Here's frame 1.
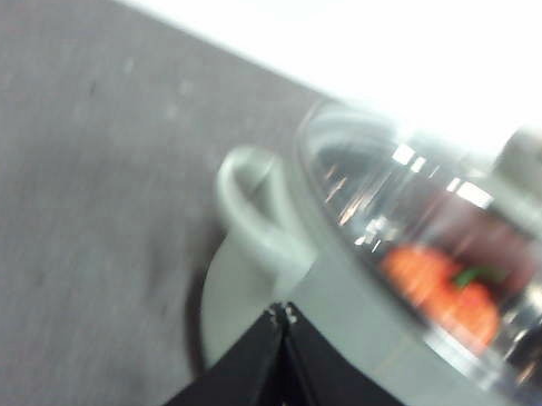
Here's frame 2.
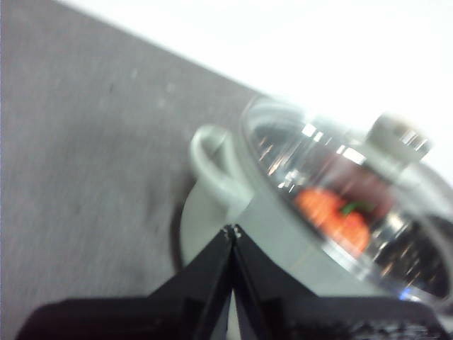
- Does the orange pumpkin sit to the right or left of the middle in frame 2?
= right
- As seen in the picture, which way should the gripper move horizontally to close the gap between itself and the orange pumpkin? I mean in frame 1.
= right
